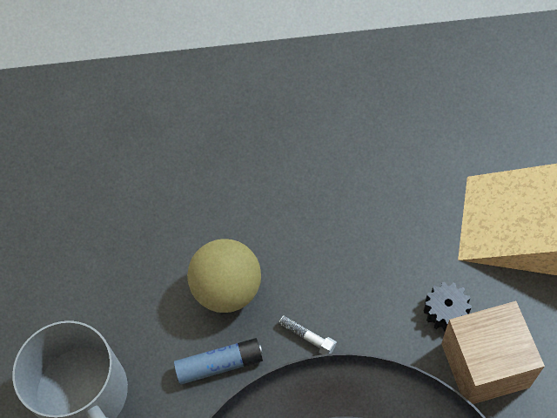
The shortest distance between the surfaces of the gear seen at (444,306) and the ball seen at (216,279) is 5.0 inches.
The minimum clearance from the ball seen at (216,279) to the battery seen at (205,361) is 0.9 inches.
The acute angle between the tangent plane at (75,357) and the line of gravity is 90°.
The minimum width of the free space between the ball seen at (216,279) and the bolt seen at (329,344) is 1.0 inches.
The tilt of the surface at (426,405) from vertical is 58°.
